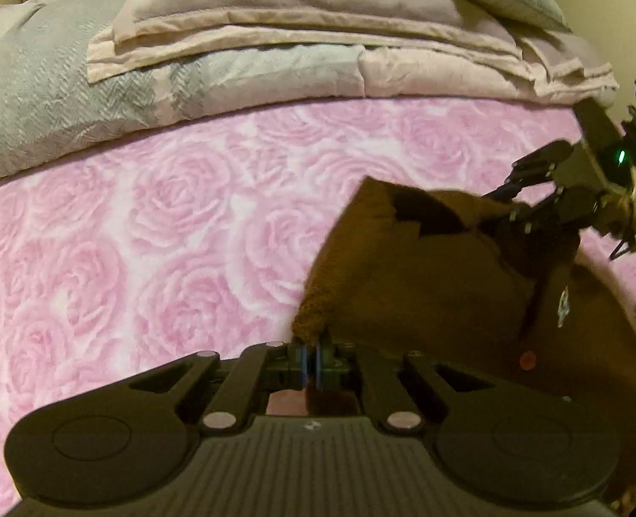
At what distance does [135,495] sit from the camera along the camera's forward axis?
3.5 cm

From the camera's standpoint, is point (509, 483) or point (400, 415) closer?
point (509, 483)

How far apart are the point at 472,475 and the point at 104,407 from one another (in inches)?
3.18

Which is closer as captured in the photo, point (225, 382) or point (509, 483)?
point (509, 483)

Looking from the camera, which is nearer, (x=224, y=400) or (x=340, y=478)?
(x=340, y=478)

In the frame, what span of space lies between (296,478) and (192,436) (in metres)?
0.024

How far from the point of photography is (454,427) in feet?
0.184

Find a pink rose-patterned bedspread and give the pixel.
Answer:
(150, 246)

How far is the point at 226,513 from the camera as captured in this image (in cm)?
3.6

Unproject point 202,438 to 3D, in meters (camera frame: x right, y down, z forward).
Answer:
(-0.024, 0.038, 0.055)

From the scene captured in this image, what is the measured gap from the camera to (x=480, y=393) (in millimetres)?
64

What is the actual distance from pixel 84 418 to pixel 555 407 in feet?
0.367

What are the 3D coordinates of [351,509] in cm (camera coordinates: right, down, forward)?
(0.5, 4.1, 3.9)

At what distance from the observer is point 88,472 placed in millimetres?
36

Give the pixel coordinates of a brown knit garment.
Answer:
(437, 288)

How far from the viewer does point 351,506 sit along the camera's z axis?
39mm

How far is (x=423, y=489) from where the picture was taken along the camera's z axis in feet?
0.137

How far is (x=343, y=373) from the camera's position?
0.097 metres

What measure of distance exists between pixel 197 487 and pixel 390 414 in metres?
0.043
